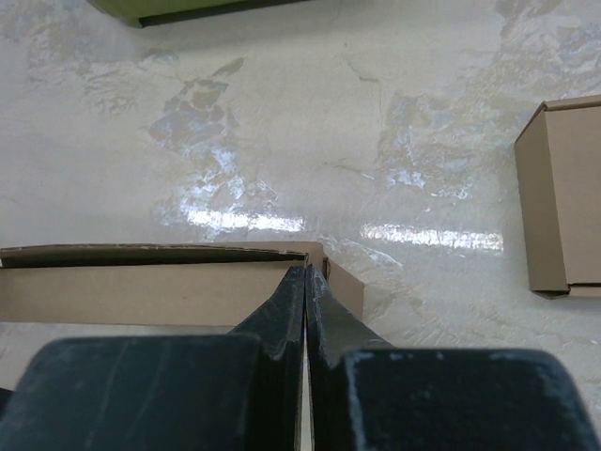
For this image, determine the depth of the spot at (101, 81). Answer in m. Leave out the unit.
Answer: 0.388
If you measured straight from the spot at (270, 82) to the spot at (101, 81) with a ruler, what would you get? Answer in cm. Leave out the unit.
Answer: 19.4
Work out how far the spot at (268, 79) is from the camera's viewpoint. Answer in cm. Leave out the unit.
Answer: 33.7
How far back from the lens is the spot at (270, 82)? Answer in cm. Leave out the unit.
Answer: 33.6
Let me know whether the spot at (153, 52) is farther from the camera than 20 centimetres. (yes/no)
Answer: Yes
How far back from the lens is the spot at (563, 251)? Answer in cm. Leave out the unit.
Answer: 20.2
